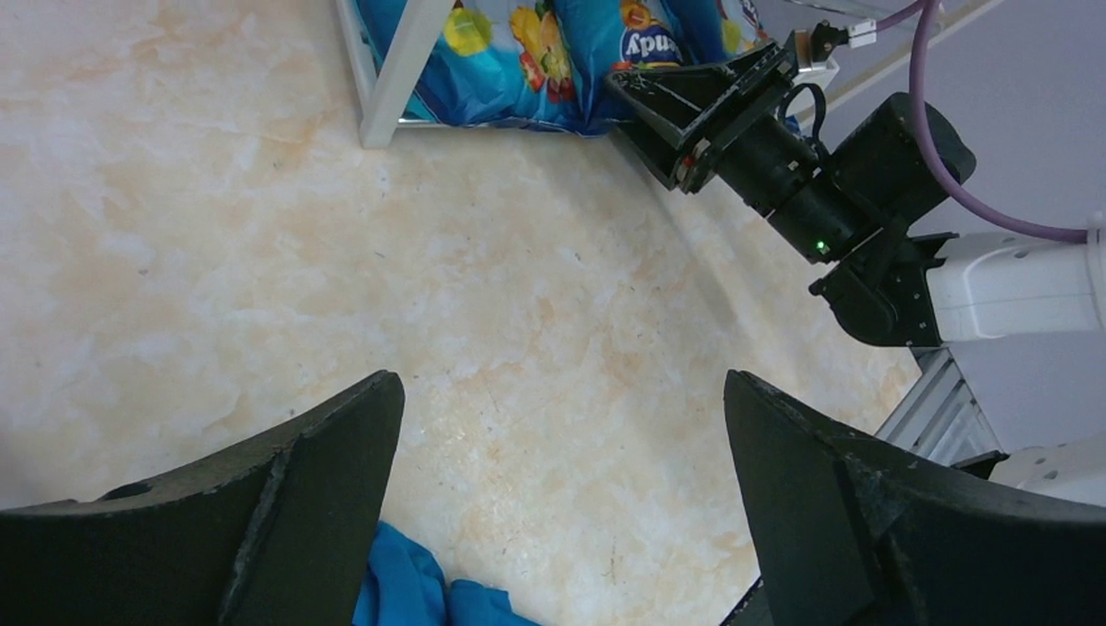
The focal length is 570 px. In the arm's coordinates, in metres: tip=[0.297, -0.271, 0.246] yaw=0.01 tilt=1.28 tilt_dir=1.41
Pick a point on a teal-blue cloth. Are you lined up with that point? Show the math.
Teal-blue cloth: at (404, 599)
Where the gripper would land if lowered straight down: (375, 466)
Error right in the picture ≈ 0.011 m
Error up in the picture ≈ -0.068 m
Picture right, in the arm's axes = (cos(yaw), sin(yaw)) = (cos(0.01), sin(0.01)) = (1.000, 0.010)
Picture up, in the arm's axes = (-sin(yaw), cos(yaw)) = (-0.010, 1.000)
Move = error right × picture right + error up × picture up = 0.011 × (1.000, 0.010) + (-0.068) × (-0.010, 1.000) = (0.012, -0.068) m
Goal = tip + move = (0.297, -0.271) + (0.012, -0.068) = (0.309, -0.339) m
Distance to move = √(0.012² + (-0.068)²) = 0.069 m
Lined up (within 0.02 m)? 0.069 ≥ 0.02, so no
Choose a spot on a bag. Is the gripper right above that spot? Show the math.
Bag: at (716, 25)
Where the gripper would land if lowered straight down: (375, 466)
Error right in the picture ≈ 0.206 m
Error up in the picture ≈ 0.349 m
Picture right, in the arm's axes = (cos(yaw), sin(yaw)) = (cos(0.01), sin(0.01)) = (1.000, 0.010)
Picture up, in the arm's axes = (-sin(yaw), cos(yaw)) = (-0.010, 1.000)
Move = error right × picture right + error up × picture up = 0.206 × (1.000, 0.010) + 0.349 × (-0.010, 1.000) = (0.203, 0.351) m
Goal = tip + move = (0.297, -0.271) + (0.203, 0.351) = (0.500, 0.080) m
Distance to move = √(0.203² + 0.351²) = 0.405 m
Lined up (within 0.02 m)? 0.405 ≥ 0.02, so no
